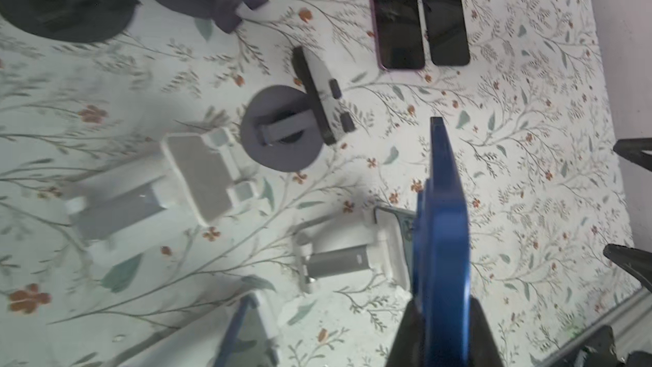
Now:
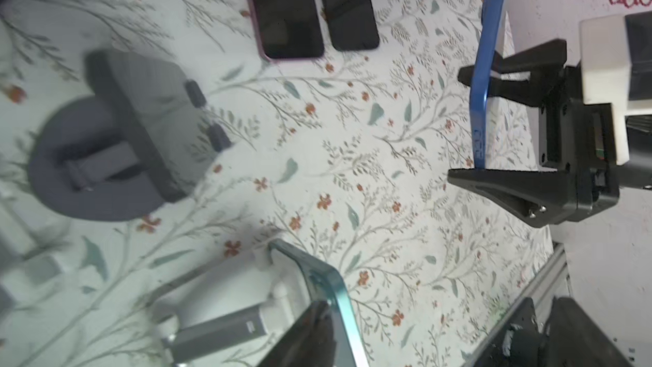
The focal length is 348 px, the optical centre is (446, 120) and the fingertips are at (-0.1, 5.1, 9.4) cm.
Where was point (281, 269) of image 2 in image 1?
[383, 222]
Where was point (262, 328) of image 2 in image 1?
[367, 262]
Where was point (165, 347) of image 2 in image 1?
[303, 263]
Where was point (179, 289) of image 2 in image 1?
[313, 227]
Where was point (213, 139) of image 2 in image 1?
[343, 123]
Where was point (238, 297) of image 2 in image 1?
[351, 239]
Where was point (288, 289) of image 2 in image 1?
[387, 234]
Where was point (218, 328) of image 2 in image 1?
[337, 257]
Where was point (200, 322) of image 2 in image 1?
[326, 251]
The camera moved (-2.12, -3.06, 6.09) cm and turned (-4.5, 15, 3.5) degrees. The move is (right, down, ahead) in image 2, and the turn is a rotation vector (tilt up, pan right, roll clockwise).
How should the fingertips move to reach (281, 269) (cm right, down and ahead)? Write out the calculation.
Same point in image 1: (383, 222)
Lens distortion: small
With the camera's turn undone = (383, 222) rotated by (4.5, -15, -3.5) degrees = (291, 207)
Disparity in y = 207 − 269 = -62 px
Pixels from centre = 207 − 120 = 87 px
Depth = (focal length × move down − pixels from centre × move ahead) / disparity = (348 × (-3.06) − 87 × 6.09) / (-62) = (-1064.88 − 529.83) / (-62) = -1594.71 / (-62) = 25.7 cm
Right of the camera ≈ -12.1 cm
Down from the camera ≈ 10.3 cm
From the fingertips = (right, down, depth) − fingertips = (-12.1, 10.3, 25.7) − (-0.1, 5.1, 9.4) = (-12.0, 5.2, 16.3) cm
Would closing now pinch that exact spot? no
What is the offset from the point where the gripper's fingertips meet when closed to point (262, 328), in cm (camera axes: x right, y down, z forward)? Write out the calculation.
Same point in image 1: (367, 262)
Lens distortion: small
With the camera's turn undone = (367, 262) rotated by (4.5, -15, -3.5) degrees = (276, 251)
Disparity in y = 251 − 328 = -77 px
Pixels from centre = 251 − 120 = 131 px
Depth = (focal length × move down − pixels from centre × move ahead) / disparity = (348 × (-3.06) − 131 × 6.09) / (-77) = (-1064.88 − 797.79) / (-77) = -1862.67 / (-77) = 24.2 cm
Right of the camera ≈ -12.7 cm
Down from the camera ≈ 13.6 cm
From the fingertips = (right, down, depth) − fingertips = (-12.7, 13.6, 24.2) − (-0.1, 5.1, 9.4) = (-12.6, 8.5, 14.8) cm
Would closing now pinch that exact spot? no
